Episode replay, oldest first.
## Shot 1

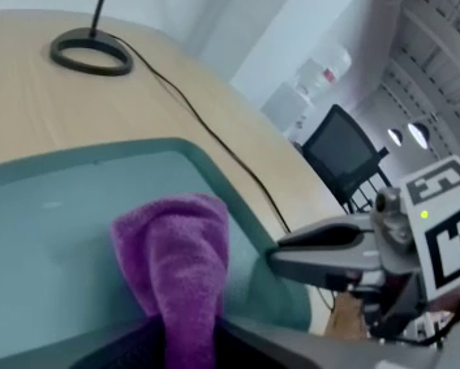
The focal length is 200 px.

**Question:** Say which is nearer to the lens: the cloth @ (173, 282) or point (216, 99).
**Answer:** The cloth @ (173, 282).

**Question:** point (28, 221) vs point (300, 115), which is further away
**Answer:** Point (300, 115).

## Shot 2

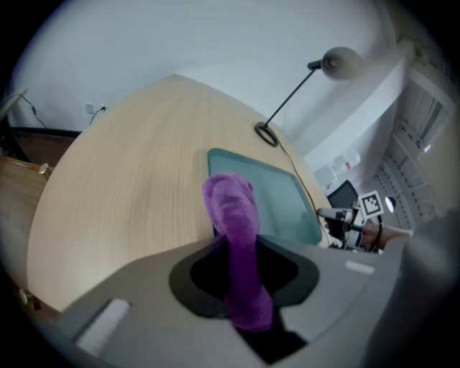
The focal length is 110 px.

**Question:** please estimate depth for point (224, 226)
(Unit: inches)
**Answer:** 3.9 in.

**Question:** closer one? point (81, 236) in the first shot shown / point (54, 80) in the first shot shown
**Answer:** Point (81, 236) in the first shot shown.

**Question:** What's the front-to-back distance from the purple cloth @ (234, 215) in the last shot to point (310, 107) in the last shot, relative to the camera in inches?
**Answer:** 25.6 in.

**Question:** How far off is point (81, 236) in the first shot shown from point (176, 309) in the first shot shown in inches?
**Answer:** 3.1 in.

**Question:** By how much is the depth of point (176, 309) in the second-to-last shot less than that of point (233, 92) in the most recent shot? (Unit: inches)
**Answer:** 21.0 in.

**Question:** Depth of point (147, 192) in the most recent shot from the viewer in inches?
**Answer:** 4.7 in.

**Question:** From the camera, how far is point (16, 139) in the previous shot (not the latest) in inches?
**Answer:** 4.0 in.

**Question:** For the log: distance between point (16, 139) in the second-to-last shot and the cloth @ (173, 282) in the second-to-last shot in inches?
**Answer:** 6.8 in.

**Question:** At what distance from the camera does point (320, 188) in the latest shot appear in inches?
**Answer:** 23.2 in.

